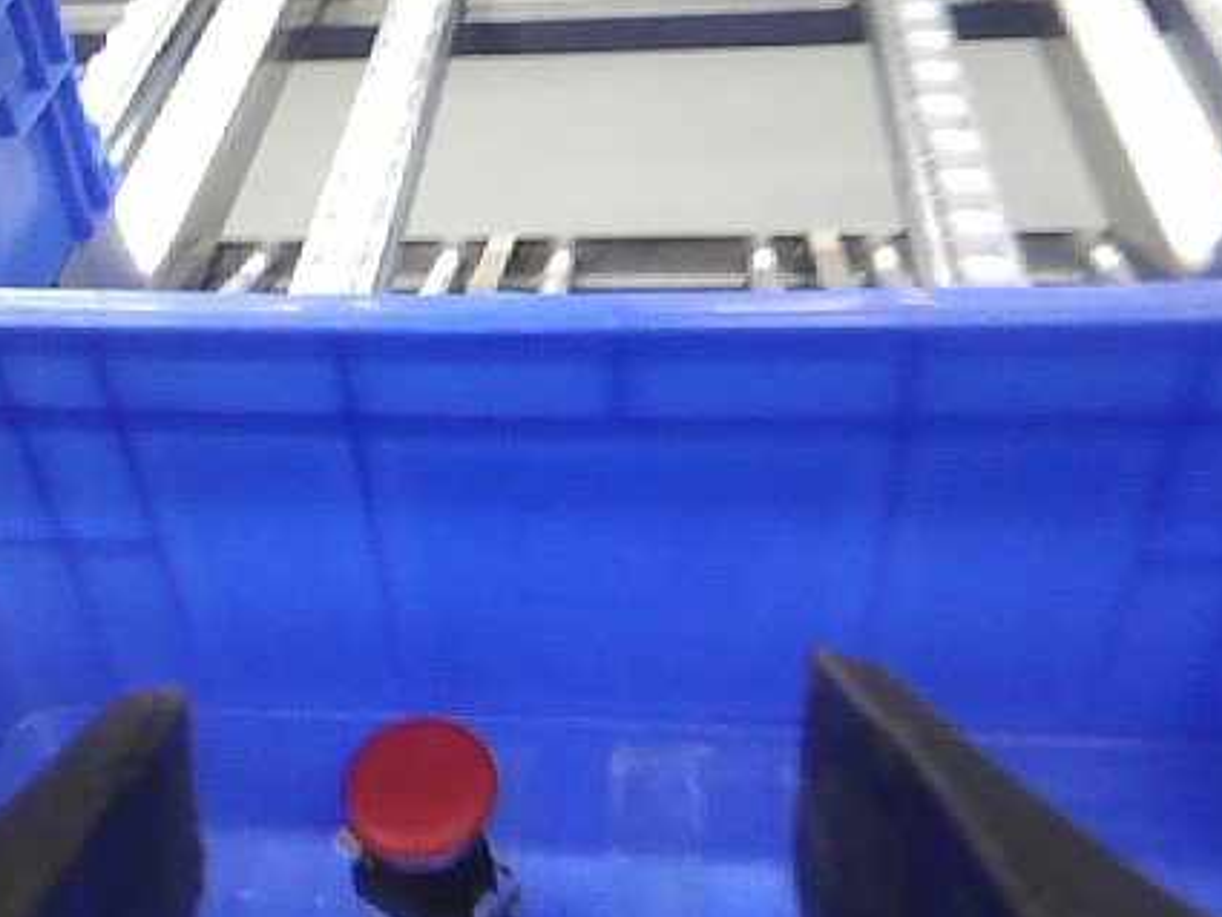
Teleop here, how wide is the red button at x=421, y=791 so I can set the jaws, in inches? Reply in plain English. The width across the red button at x=421, y=791 works out to 1.4 inches.
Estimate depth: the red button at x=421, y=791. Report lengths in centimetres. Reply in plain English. From the viewpoint of this photo, the red button at x=421, y=791 is 33.3 centimetres away.
